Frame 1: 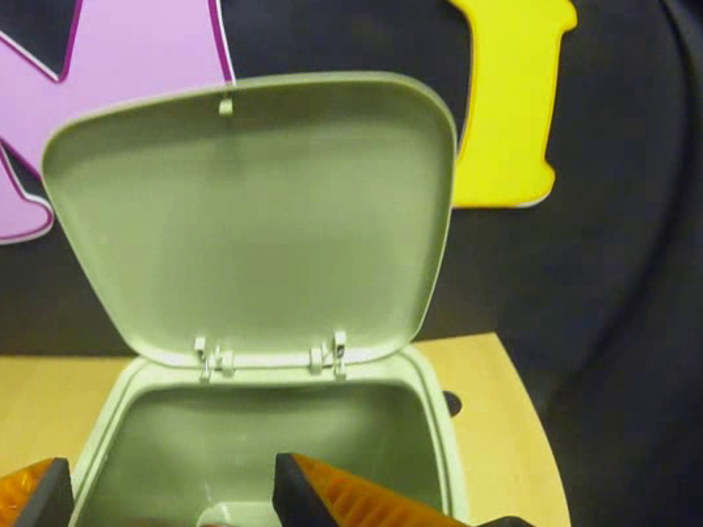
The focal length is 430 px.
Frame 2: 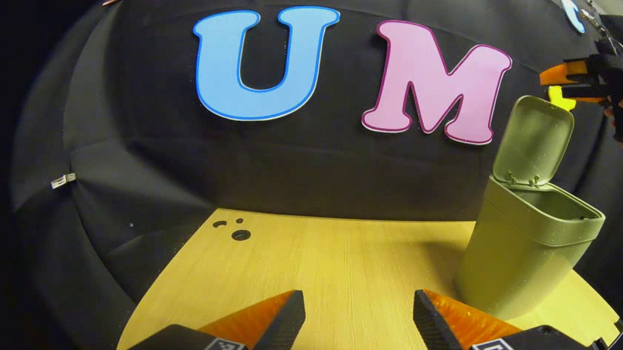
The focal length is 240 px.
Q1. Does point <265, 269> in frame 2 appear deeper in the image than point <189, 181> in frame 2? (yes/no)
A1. no

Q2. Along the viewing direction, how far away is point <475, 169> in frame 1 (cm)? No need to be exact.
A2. 42 centimetres

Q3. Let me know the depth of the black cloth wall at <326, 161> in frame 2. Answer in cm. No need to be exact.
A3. 56 centimetres

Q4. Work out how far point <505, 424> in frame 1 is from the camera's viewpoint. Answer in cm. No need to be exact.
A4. 55 centimetres

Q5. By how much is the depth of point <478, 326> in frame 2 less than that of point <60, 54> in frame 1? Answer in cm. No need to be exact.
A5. 18 centimetres

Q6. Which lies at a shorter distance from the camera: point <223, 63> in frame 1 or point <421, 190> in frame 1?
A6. point <421, 190> in frame 1

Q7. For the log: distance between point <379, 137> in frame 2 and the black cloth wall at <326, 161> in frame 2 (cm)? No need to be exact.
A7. 14 centimetres

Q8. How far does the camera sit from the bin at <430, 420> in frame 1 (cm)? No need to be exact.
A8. 23 centimetres

